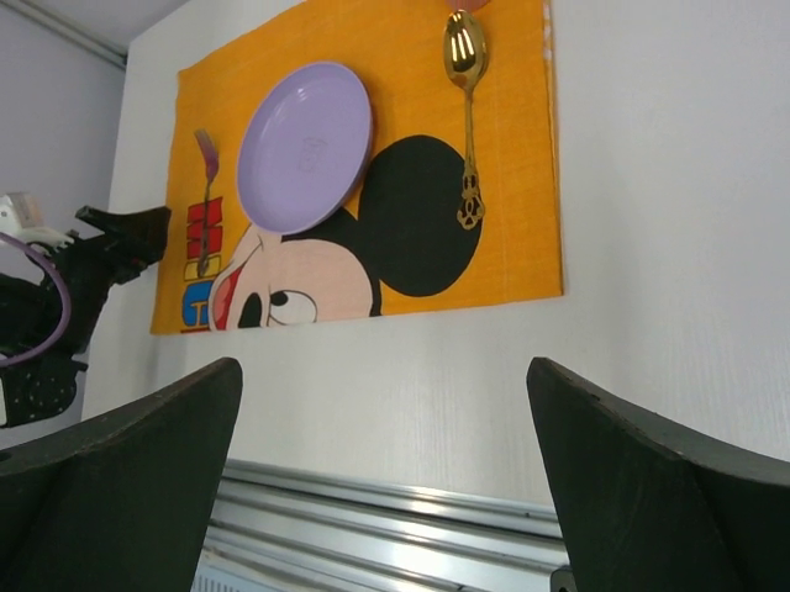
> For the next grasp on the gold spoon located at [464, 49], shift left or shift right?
right
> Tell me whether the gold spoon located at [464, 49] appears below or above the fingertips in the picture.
above
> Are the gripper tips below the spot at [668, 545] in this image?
no
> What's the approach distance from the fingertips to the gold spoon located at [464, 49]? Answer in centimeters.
37.1
